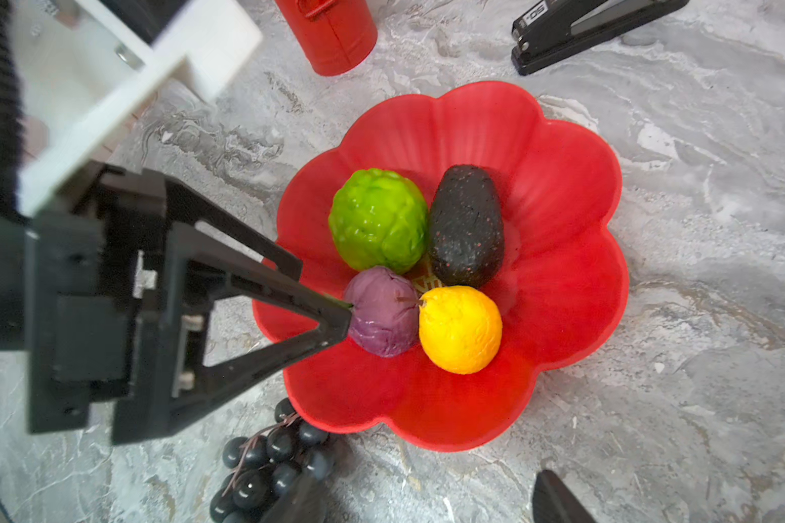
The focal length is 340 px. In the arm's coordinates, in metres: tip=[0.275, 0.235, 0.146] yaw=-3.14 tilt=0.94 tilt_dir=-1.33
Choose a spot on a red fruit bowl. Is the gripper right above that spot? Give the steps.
Red fruit bowl: pixel (564, 173)
Spot straight below the gripper: (487, 476)
Gap right in the image ≈ 0.072 m
Gap up in the image ≈ 0.172 m
Image right, in the arm's axes = (cos(yaw), sin(yaw)) = (cos(-3.14), sin(-3.14)) = (-1.000, -0.002)
Image up, in the arm's axes = (-sin(yaw), cos(yaw)) = (0.002, -1.000)
Move = gap right · image right + gap up · image up = 0.072 · (-1.000, -0.002) + 0.172 · (0.002, -1.000) = (-0.072, -0.172) m
Target = tip + move = (0.275, 0.235) + (-0.072, -0.172) = (0.203, 0.063) m
Distance to move = √((-0.072)² + (-0.172)²) = 0.186 m
Lined up (within 0.02 m)? 0.186 ≥ 0.02, so no
